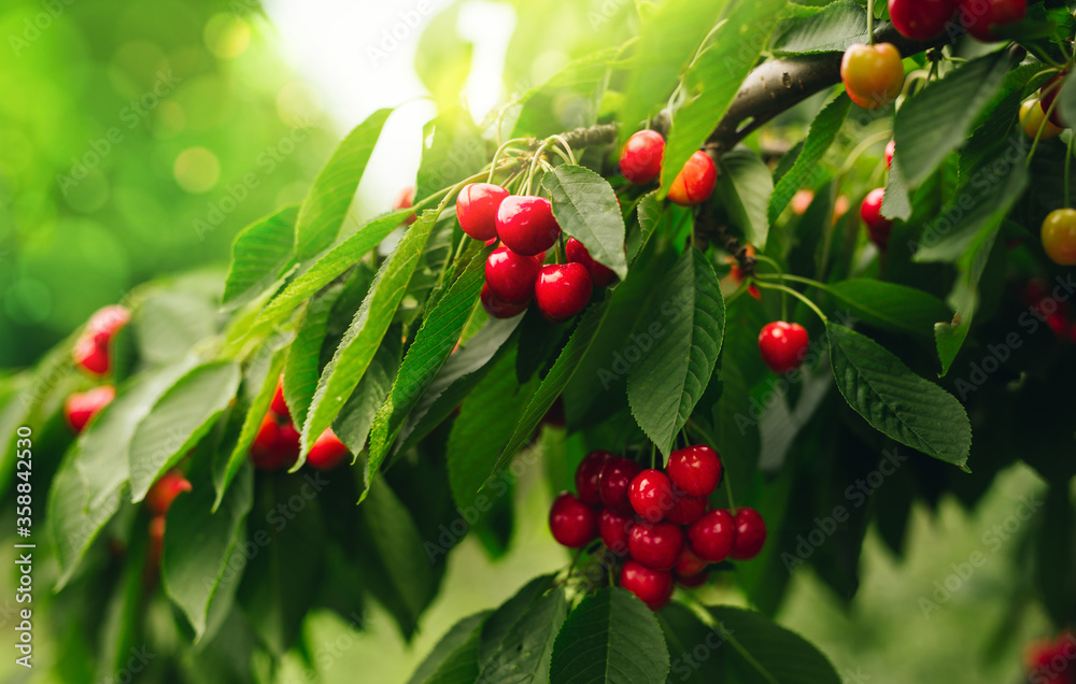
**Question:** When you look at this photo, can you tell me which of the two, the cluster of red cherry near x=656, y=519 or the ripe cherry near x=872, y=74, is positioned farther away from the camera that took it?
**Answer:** Looks like the cluster of red cherry.

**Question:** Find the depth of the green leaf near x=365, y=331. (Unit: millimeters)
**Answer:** It's roughly 261 mm from the lens.

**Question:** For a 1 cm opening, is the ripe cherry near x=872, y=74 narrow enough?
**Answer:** No

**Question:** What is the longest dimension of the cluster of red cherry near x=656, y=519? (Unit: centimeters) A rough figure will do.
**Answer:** Around 8 cm long.

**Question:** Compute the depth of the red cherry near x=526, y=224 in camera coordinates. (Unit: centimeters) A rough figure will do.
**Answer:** Estimated at 26 cm.

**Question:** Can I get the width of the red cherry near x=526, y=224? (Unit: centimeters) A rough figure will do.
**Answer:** Best guess: 2 cm.

